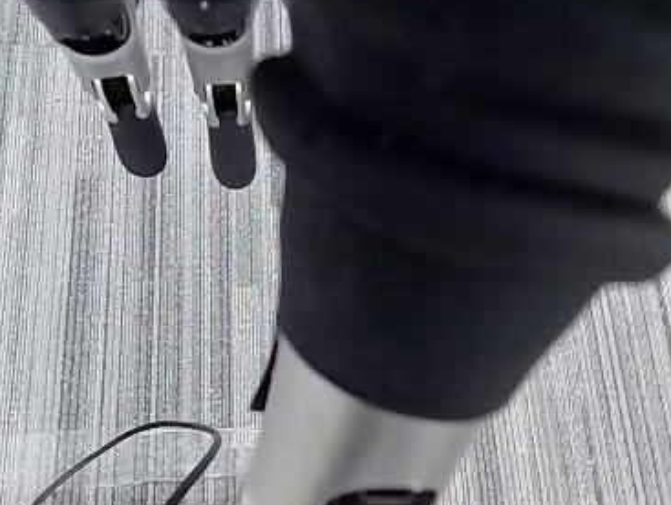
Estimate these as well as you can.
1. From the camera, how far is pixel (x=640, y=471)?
About 69.2 cm
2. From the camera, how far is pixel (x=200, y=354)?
About 60.7 cm
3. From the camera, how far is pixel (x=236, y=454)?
About 58.1 cm
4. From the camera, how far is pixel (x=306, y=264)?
About 5.9 cm
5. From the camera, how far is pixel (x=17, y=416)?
About 54.2 cm
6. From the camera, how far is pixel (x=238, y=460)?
About 57.9 cm
